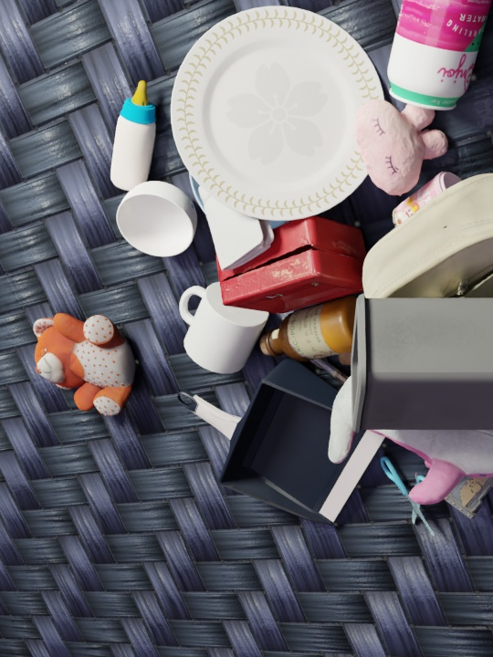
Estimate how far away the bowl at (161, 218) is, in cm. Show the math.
Edges: (115, 218), (197, 218)
Actual size ≈ 11.0 cm
Apparent size = 197 - 115 = 82 px
Focal length ≈ 840 px
Distance from the camera = focal length × actual size / apparent size = 840 × 11.0 / 82 = 112.7 cm
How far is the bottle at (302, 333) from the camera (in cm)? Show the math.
Edges: (261, 337), (353, 331)
Actual size ≈ 12.1 cm
Apparent size = √((353 - 261)² + (337 - 331)²) = 92 px
Distance from the camera = focal length × actual size / apparent size = 840 × 12.1 / 92 = 110.5 cm
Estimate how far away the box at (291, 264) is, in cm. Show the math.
Edges: (220, 284), (364, 246)
Actual size ≈ 18.4 cm
Apparent size = √((364 - 220)² + (284 - 246)²) = 149 px
Distance from the camera = focal length × actual size / apparent size = 840 × 18.4 / 149 = 103.7 cm
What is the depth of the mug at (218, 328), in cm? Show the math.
Edges: (180, 298), (258, 340)
Actual size ≈ 12.1 cm
Apparent size = √((258 - 180)² + (340 - 298)²) = 89 px
Distance from the camera = focal length × actual size / apparent size = 840 × 12.1 / 89 = 114.2 cm
